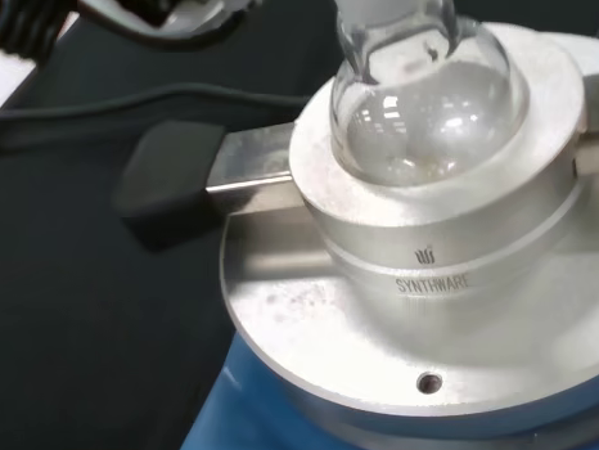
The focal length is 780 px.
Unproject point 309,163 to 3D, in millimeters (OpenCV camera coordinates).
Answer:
(3, -16, 208)

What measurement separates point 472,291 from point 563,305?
2.2 cm

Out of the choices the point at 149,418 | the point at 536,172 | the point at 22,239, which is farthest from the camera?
the point at 22,239

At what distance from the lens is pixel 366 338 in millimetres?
198

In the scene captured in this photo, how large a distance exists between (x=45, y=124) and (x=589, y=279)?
41.0cm

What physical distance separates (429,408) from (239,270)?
75 millimetres

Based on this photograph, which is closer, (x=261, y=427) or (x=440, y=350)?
(x=440, y=350)

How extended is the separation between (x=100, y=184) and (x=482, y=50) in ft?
0.996

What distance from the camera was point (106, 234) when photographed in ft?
1.368

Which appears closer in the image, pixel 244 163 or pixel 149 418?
pixel 244 163

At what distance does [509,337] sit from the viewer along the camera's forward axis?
7.25 inches

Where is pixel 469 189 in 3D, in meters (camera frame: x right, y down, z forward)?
(0.040, -0.008, 0.183)

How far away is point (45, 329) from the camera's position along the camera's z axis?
1.251ft

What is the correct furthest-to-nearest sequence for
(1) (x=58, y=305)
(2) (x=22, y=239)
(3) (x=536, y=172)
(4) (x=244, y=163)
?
1. (2) (x=22, y=239)
2. (1) (x=58, y=305)
3. (4) (x=244, y=163)
4. (3) (x=536, y=172)

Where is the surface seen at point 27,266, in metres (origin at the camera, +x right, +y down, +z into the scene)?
(-0.144, 0.022, 0.421)

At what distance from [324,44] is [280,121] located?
0.228 feet

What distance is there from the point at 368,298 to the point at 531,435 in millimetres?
52

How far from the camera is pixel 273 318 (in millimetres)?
213

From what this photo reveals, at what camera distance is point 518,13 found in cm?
42.9

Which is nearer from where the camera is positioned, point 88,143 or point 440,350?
point 440,350

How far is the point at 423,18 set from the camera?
183 mm

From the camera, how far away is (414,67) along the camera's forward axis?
0.617 ft

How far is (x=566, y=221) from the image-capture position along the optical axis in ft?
0.635
